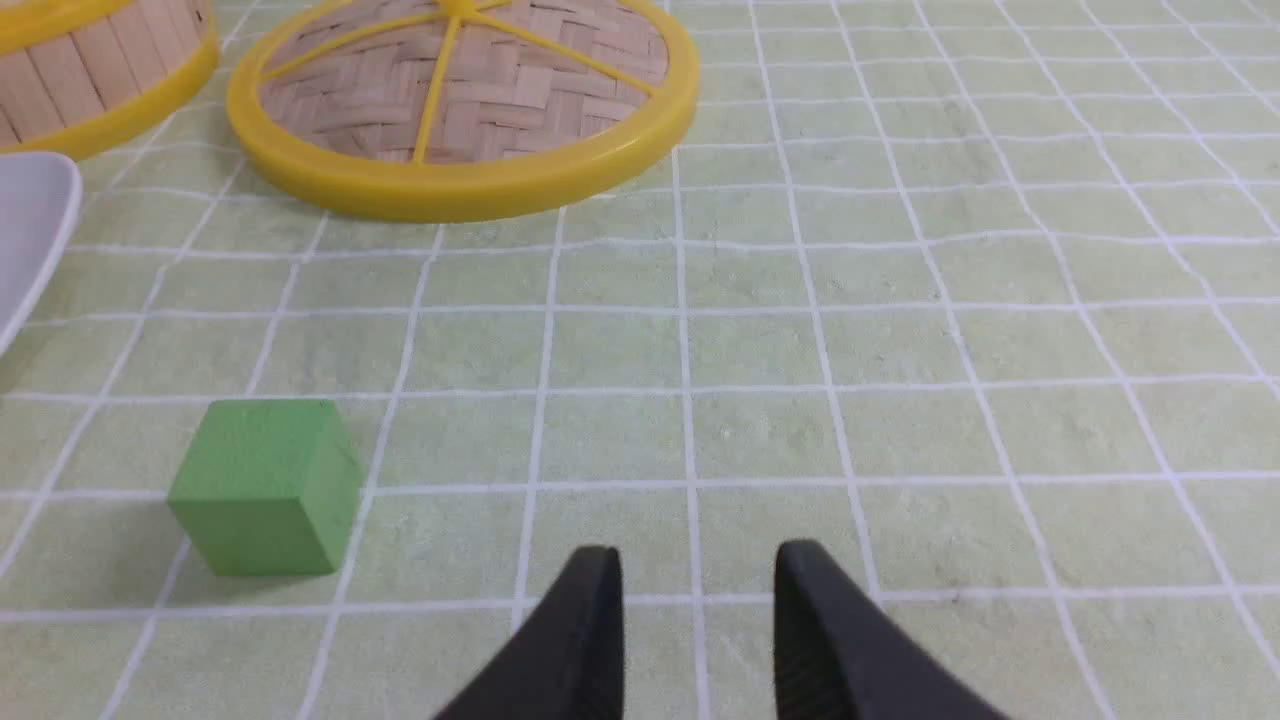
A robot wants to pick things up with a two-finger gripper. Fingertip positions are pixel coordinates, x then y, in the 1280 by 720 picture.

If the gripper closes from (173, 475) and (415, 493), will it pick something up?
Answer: Yes

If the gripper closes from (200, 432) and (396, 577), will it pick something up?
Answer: Yes

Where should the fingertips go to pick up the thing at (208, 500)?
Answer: [[167, 517], [397, 500]]

